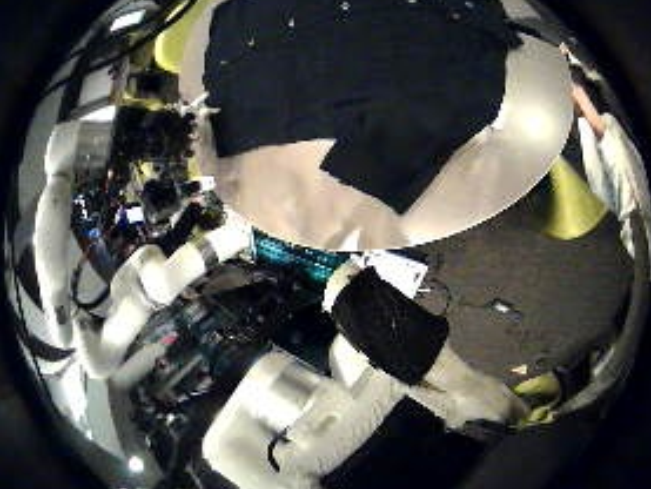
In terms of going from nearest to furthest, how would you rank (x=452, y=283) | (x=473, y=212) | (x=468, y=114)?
(x=468, y=114), (x=473, y=212), (x=452, y=283)

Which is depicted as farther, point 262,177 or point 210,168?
point 210,168

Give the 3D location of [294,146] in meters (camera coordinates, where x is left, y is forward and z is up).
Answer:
(0.051, 0.269, 0.161)

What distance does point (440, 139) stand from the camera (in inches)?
6.73

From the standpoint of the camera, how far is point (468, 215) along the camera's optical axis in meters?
0.194

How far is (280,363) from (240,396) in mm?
65

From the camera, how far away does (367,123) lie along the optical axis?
0.662ft

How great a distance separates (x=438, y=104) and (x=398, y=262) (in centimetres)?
27.1

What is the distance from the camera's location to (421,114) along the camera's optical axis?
16.7cm

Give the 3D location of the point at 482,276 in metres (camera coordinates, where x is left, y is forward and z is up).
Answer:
(-0.944, 0.829, -0.191)

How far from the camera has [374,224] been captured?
0.267 metres

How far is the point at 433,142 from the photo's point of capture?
0.578 feet

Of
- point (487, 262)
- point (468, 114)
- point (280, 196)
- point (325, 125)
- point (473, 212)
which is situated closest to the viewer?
point (468, 114)

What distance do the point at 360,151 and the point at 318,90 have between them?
114 mm

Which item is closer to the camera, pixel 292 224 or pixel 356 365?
pixel 356 365

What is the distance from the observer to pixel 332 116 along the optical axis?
0.217 meters

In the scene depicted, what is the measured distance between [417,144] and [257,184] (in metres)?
0.301

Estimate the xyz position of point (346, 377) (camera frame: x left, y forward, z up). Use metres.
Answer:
(-0.027, 0.197, -0.174)

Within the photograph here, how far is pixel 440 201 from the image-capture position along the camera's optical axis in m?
0.206

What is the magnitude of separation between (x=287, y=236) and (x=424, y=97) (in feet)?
1.089

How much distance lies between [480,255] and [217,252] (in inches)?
48.16

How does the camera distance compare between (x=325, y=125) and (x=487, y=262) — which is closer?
(x=325, y=125)

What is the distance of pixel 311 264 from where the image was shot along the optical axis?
46.7 centimetres
